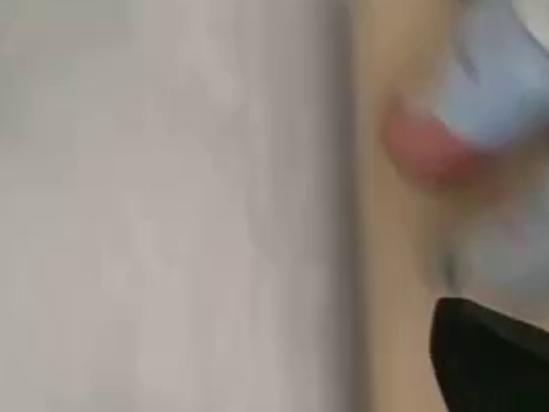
Query: Is it more than 750 mm from the camera to the point at 356,198?
Result: no
Query: How far is the point at 11,117 from where the picture was taken in mm?
Result: 382 mm
Query: I need the actual distance from the point at 400,182 to the point at 356,198, not the on-screen one. I need it in mm.
Result: 46 mm
